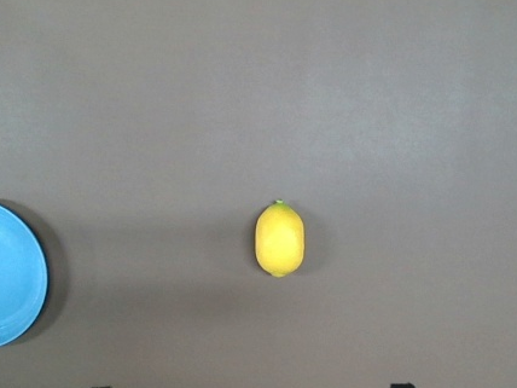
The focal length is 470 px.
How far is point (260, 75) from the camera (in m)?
0.579
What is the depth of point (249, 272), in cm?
60.6
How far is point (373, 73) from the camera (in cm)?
57.6
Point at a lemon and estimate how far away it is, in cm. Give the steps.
Position in the image: (282, 238)
Edge pixels: (279, 200), (279, 277)
Size in the image = 277 - 200 = 77 px
True size ≈ 9.3 cm
Distance from the camera = focal length * true size / size in the image = 470 * 9.3 / 77 = 56.8 cm
